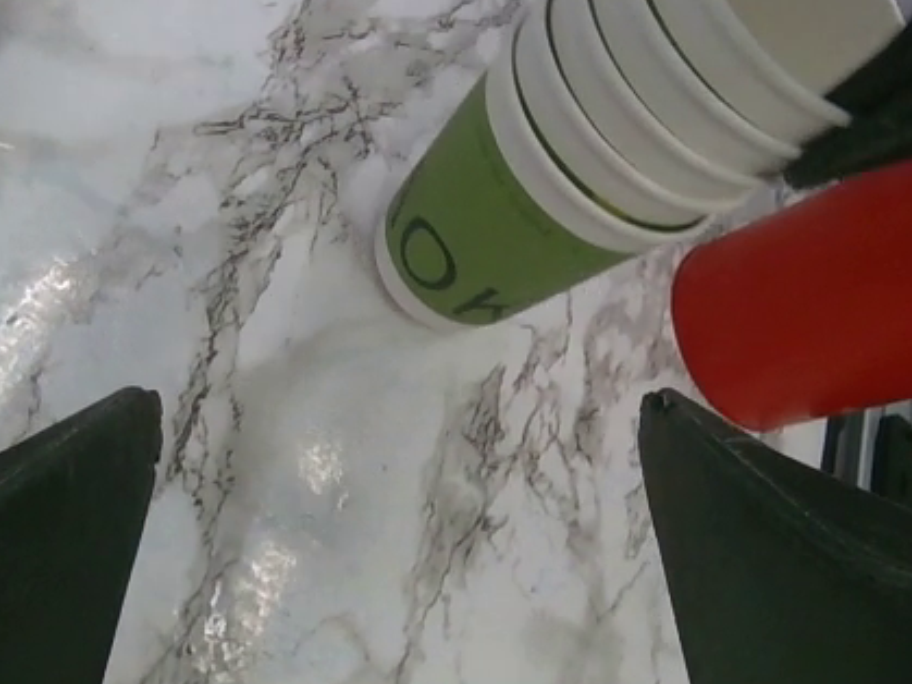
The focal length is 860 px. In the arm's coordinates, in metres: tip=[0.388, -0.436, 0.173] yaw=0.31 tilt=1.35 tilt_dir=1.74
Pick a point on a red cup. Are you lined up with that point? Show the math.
Red cup: at (869, 295)
Spot straight below the gripper: (148, 537)
Error right in the image ≈ 0.253 m
Error up in the image ≈ 0.107 m
Image right, in the arm's axes = (cos(yaw), sin(yaw)) = (cos(0.31), sin(0.31)) = (0.952, 0.305)
Image up, in the arm's axes = (-sin(yaw), cos(yaw)) = (-0.305, 0.952)
Move = error right × image right + error up × image up = 0.253 × (0.952, 0.305) + 0.107 × (-0.305, 0.952) = (0.208, 0.179) m
New position = tip + move = (0.388, -0.436) + (0.208, 0.179) = (0.596, -0.257) m
Distance to move = √(0.208² + 0.179²) = 0.274 m
Lined up (within 0.02 m)? 0.274 ≥ 0.02, so no
